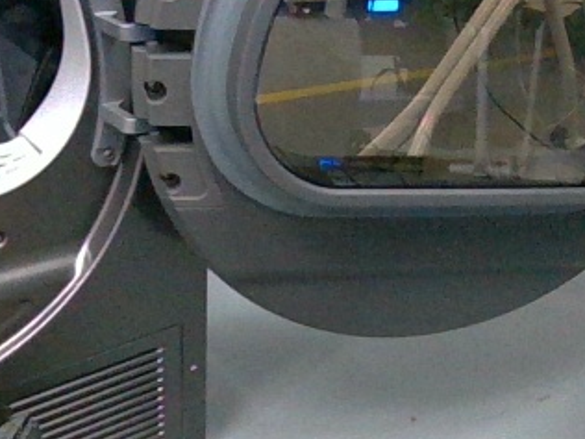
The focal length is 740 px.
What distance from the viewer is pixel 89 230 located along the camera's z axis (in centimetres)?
60.0

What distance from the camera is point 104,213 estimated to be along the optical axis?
59.4cm

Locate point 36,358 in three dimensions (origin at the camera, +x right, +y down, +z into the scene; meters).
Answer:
(-0.215, 0.116, 0.604)

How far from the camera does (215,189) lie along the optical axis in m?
0.563

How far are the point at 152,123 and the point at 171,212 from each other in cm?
7.3

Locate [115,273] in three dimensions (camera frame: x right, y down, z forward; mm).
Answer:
(-150, 46, 621)

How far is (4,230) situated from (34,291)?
0.055m

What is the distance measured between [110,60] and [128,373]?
28.4 centimetres

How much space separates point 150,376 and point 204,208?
202 millimetres

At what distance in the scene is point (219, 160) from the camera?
1.752 feet

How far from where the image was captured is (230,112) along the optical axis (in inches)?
20.28

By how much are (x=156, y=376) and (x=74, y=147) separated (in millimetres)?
237

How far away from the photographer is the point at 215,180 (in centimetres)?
56.0

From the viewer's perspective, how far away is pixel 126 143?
0.583m

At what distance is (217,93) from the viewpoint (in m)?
0.509

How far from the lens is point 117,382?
65.9 centimetres

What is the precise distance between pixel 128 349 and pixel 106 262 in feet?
0.309

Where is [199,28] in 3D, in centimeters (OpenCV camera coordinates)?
(-6.2, -12.4, 50.0)
